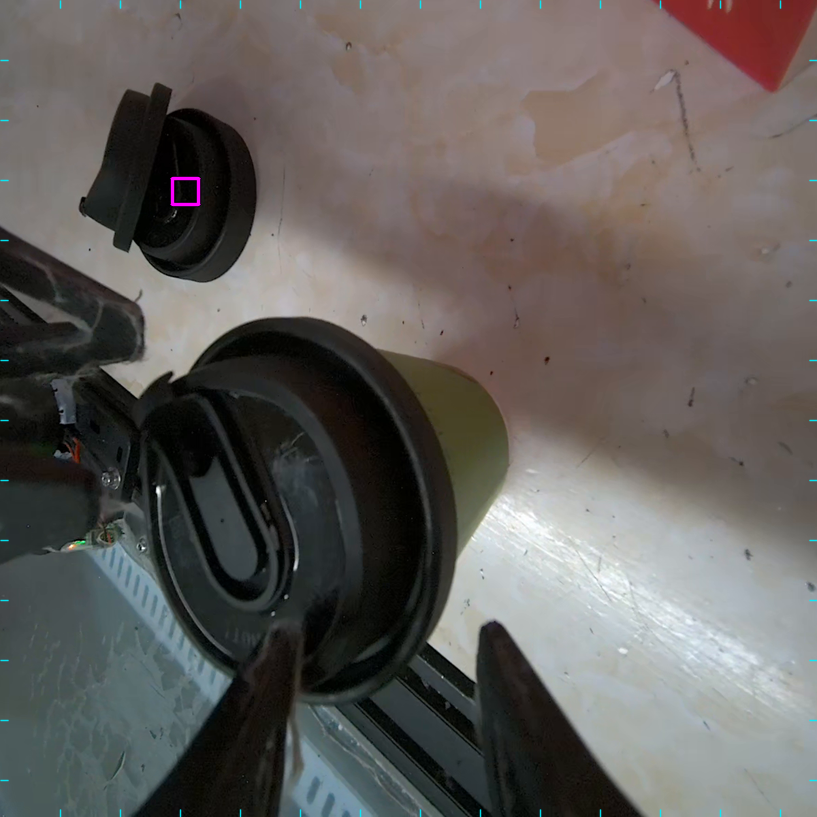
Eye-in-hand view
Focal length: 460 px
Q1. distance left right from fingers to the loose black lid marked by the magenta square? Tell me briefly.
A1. From here, 0.104m to the left.

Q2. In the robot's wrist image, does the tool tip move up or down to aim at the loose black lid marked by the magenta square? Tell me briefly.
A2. Needs to go up.

